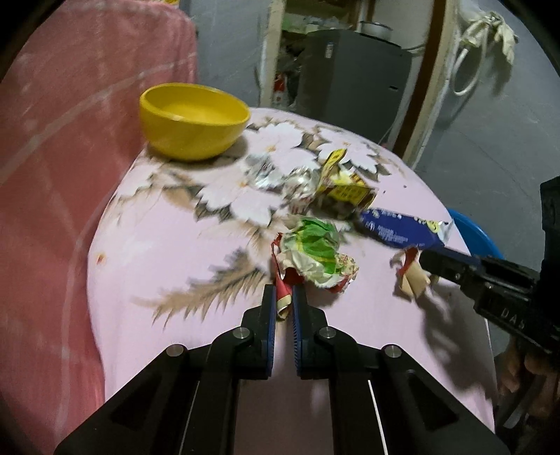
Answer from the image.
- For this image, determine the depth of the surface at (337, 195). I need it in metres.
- 0.193 metres
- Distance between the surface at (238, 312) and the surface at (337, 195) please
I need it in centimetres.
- 13.3 centimetres
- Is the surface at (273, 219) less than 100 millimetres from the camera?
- Nope
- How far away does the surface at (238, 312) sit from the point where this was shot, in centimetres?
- 12.8 centimetres
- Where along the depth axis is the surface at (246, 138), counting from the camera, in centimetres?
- 28.4 centimetres
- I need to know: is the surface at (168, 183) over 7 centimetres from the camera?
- Yep
